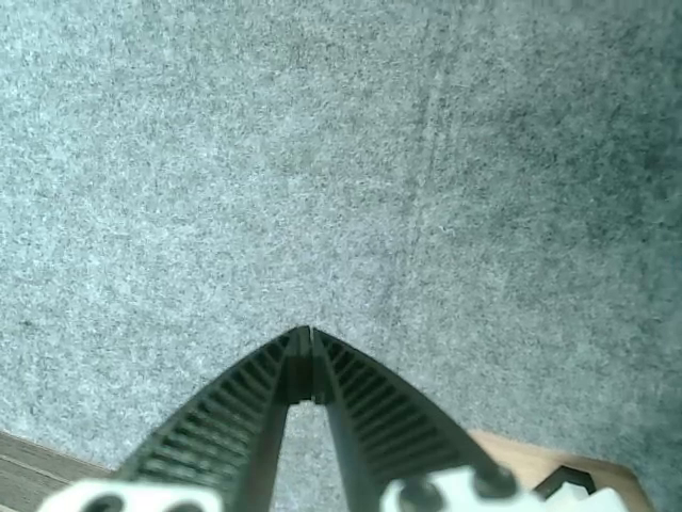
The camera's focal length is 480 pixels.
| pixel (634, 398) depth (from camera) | 19.1 cm |
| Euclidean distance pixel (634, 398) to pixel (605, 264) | 5.5 cm |
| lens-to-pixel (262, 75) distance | 19.7 cm |
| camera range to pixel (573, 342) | 19.2 cm |
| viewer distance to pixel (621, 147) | 18.1 cm |
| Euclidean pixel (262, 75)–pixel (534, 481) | 19.9 cm |
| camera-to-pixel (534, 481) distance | 19.9 cm |
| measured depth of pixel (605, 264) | 18.7 cm |
